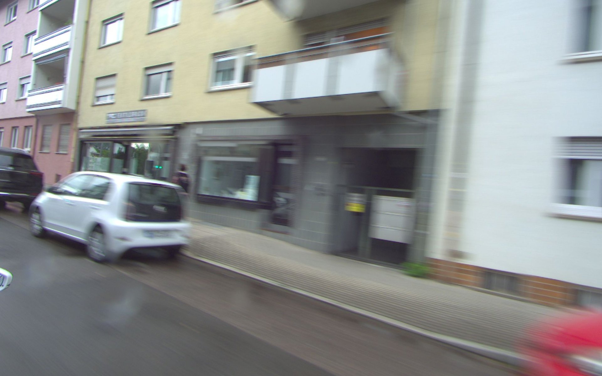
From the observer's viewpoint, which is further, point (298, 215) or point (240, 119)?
point (240, 119)

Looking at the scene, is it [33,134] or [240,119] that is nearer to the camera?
[240,119]

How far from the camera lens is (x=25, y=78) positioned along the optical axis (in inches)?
776

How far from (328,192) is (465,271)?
140 inches

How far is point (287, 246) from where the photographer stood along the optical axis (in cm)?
822

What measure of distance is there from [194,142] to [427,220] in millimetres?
8179

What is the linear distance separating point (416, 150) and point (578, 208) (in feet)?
10.1

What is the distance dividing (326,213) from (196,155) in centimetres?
518

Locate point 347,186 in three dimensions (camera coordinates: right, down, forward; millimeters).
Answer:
(1183, -258, 8185)

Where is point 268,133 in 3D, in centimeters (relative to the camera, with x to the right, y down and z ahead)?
(-100, -180, 925)

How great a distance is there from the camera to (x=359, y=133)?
7.85 metres

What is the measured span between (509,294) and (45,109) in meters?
22.2

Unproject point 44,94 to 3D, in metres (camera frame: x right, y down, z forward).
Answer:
(-13.62, -5.18, 16.30)

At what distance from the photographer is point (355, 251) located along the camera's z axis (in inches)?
380

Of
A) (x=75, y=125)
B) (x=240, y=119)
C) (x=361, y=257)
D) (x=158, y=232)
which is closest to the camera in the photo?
(x=158, y=232)

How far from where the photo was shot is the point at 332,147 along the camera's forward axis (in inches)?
320

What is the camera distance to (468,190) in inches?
252

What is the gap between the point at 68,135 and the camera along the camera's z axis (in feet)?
53.7

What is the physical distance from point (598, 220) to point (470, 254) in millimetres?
2082

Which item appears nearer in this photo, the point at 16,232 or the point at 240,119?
the point at 16,232

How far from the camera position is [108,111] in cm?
1403

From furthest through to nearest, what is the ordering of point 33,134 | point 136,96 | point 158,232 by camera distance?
point 33,134 → point 136,96 → point 158,232

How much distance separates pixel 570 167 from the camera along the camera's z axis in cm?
596
